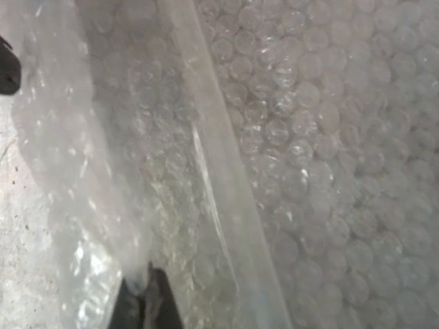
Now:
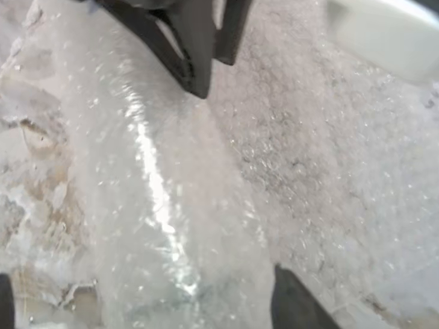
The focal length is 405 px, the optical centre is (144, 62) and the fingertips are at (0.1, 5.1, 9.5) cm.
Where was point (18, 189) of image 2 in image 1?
[71, 220]
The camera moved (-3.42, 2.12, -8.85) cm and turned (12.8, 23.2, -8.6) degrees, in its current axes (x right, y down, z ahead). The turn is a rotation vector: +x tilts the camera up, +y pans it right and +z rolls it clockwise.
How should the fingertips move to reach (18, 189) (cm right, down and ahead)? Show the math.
Same point in image 1: (71, 220)
Lens distortion: small
Without the rotation = (71, 220) rotated by (-12.8, -23.2, 8.6) degrees = (-192, 353)
Disparity in x = -192 − 18 = -210 px
Pixels from centre = -192 − 144 = -336 px
Depth = (focal length × move right − pixels from centre × move ahead) ÷ disparity = (405 × (-3.42) − (-336) × (-8.85)) ÷ (-210) = (-1385.1 − 2973.6) ÷ (-210) = -4358.7 ÷ (-210) = 20.8 cm
Right of the camera ≈ -6.5 cm
Down from the camera ≈ 6.1 cm
From the fingertips = (right, down, depth) − fingertips = (-6.5, 6.1, 20.8) − (0.1, 5.1, 9.5) = (-6.6, 1.0, 11.3) cm
Would the fingertips close on that exact spot? no
